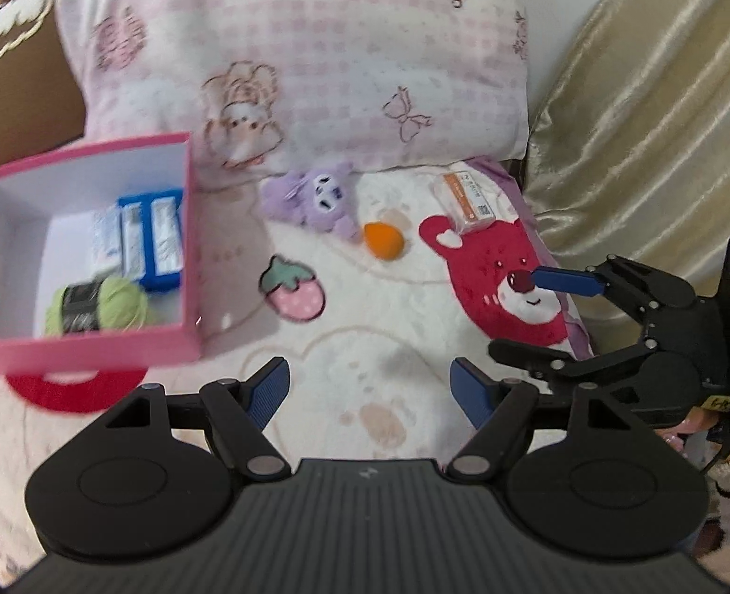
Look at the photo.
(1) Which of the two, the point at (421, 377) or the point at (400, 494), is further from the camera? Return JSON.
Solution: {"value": "point at (421, 377)"}
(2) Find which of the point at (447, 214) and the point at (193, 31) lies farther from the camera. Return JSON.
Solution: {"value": "point at (447, 214)"}
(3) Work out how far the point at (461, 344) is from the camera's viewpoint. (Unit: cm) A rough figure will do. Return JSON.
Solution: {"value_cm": 39}
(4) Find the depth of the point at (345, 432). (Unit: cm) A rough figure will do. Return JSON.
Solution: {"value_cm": 32}
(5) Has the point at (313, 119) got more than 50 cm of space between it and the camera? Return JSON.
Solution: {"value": false}
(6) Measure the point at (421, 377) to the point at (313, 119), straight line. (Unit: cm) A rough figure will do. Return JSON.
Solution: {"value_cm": 32}
